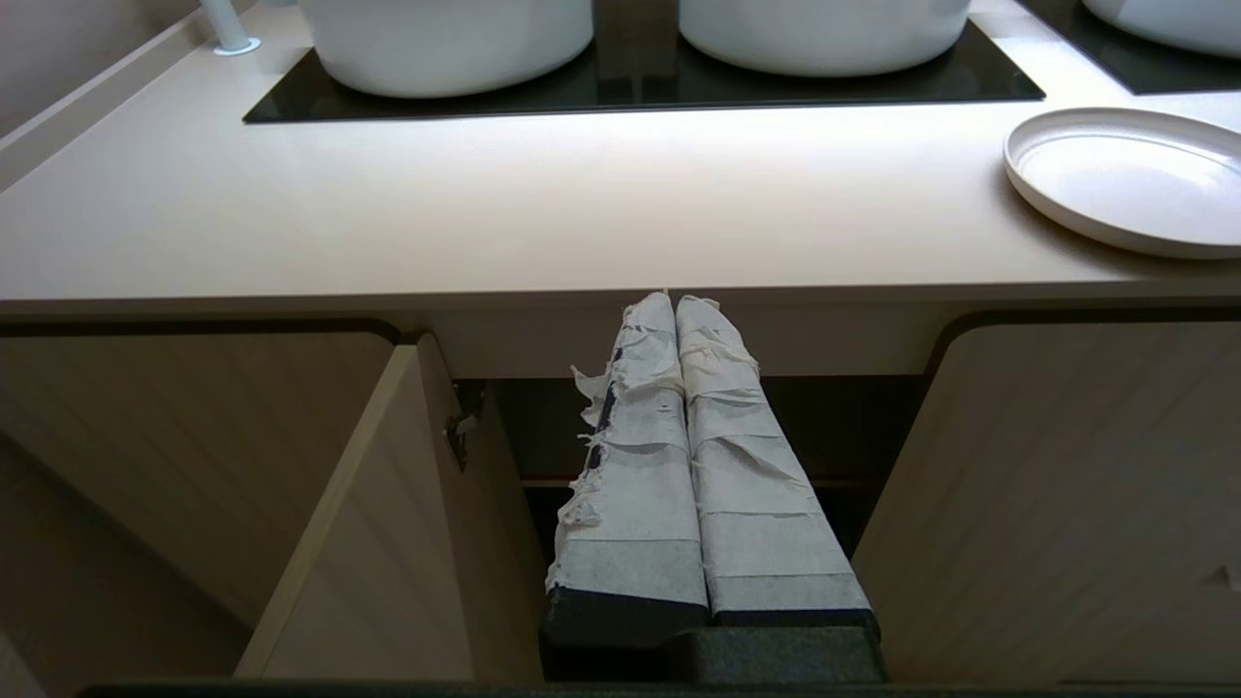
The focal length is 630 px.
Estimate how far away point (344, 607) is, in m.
0.378
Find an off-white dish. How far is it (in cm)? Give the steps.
Location: (402, 47)
Edge pixels: (316, 48), (583, 48)
Size in pixels = 583 − 316 = 267 px
Real size ≈ 27.9 cm
Distance from the camera = focal length × real size / size in pixels = 630 × 27.9 / 267 = 65.8 cm
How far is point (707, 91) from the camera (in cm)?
65.1
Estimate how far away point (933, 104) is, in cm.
61.1
